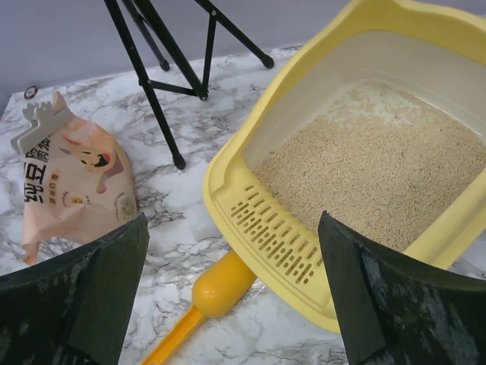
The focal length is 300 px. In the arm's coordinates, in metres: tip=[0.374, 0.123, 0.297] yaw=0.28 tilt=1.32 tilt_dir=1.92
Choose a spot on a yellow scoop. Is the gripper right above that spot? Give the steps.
Yellow scoop: pixel (226, 280)
Going straight down, the gripper lands at: (291, 275)
Gap right in the picture ≈ -0.093 m
Gap up in the picture ≈ 0.007 m
Picture right, in the arm's axes = (cos(yaw), sin(yaw)) = (cos(0.28), sin(0.28)) = (0.961, 0.276)
Picture up, in the arm's axes = (-sin(yaw), cos(yaw)) = (-0.276, 0.961)
Move = gap right * picture right + gap up * picture up = -0.093 * (0.961, 0.276) + 0.007 * (-0.276, 0.961) = (-0.091, -0.019) m
Target = tip + move = (0.374, 0.123) + (-0.091, -0.019) = (0.283, 0.104) m
Distance to move = sqrt((-0.091)^2 + (-0.019)^2) = 0.093 m
Lined up (within 0.02 m)? 0.093 >= 0.02, so no
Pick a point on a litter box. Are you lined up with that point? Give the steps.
Litter box: pixel (418, 47)
Going straight down, the gripper lands at: (291, 275)
Gap right in the picture ≈ 0.190 m
Gap up in the picture ≈ 0.279 m
Picture right, in the arm's axes = (cos(yaw), sin(yaw)) = (cos(0.28), sin(0.28)) = (0.961, 0.276)
Picture up, in the arm's axes = (-sin(yaw), cos(yaw)) = (-0.276, 0.961)
Move = gap right * picture right + gap up * picture up = 0.190 * (0.961, 0.276) + 0.279 * (-0.276, 0.961) = (0.106, 0.321) m
Target = tip + move = (0.374, 0.123) + (0.106, 0.321) = (0.480, 0.444) m
Distance to move = sqrt(0.106^2 + 0.321^2) = 0.338 m
Lined up (within 0.02 m)? 0.338 >= 0.02, so no
